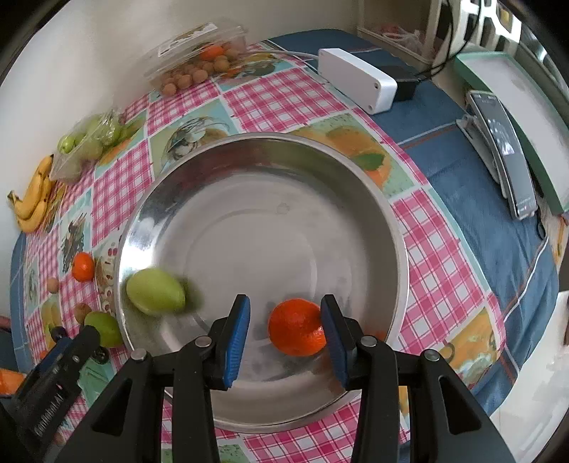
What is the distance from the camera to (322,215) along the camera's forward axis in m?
0.18

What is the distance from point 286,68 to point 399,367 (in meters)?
0.37

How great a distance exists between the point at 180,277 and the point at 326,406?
0.521 ft

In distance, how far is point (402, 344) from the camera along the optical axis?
0.14m

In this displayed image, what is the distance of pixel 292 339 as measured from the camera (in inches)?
4.85

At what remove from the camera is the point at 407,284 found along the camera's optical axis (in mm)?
124

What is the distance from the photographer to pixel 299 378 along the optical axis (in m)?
0.14

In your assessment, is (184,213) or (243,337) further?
(184,213)

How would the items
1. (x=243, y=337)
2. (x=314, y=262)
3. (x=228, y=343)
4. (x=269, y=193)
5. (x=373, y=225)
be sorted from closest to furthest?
(x=228, y=343), (x=243, y=337), (x=373, y=225), (x=314, y=262), (x=269, y=193)

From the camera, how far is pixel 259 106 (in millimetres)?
234

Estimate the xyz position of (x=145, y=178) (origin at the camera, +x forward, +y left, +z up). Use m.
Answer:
(0.227, 0.173, 0.083)

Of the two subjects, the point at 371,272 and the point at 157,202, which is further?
the point at 157,202

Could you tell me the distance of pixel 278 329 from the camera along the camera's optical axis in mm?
127

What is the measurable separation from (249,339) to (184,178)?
156 millimetres

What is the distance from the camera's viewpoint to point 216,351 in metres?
0.07

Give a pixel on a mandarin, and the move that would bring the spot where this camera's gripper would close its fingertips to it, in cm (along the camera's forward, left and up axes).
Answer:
[297, 331], offset (-0.7, -0.7, -1.5)

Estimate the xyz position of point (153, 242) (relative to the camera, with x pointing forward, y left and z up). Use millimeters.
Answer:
(185, 126, 3)

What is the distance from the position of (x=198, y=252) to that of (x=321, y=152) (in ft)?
0.45
